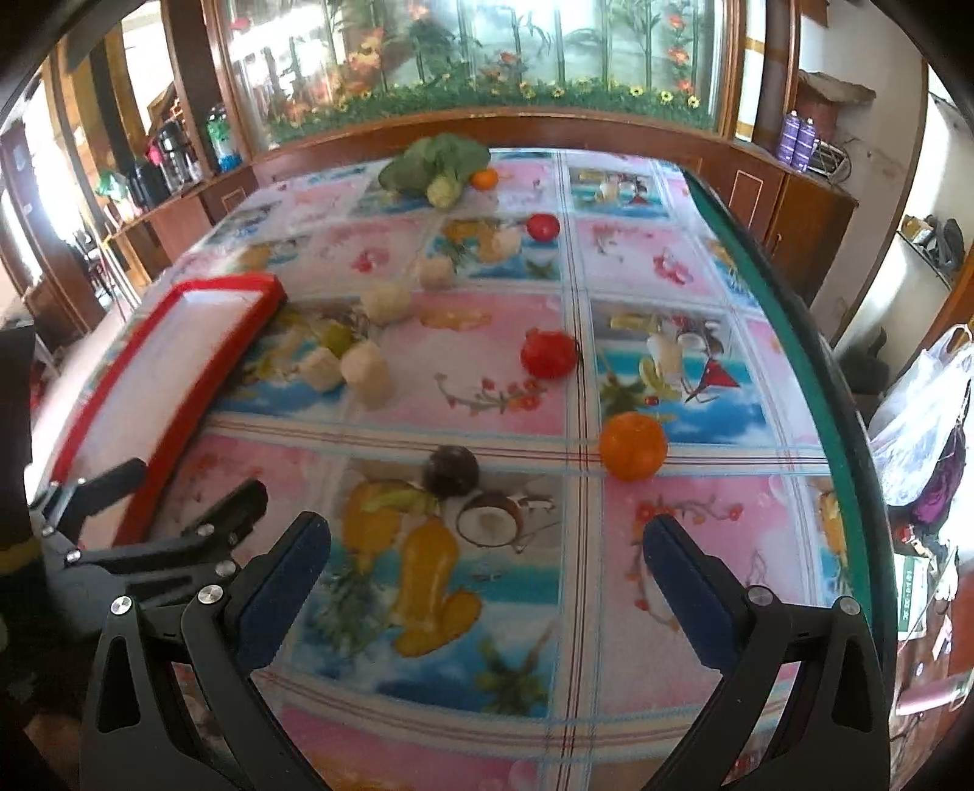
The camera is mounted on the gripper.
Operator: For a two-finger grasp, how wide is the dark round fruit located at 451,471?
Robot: 2.8 cm
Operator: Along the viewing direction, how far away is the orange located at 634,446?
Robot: 17.1 cm
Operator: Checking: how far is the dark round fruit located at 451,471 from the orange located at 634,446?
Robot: 9.0 cm
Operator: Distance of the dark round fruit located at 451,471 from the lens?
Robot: 18.0 cm
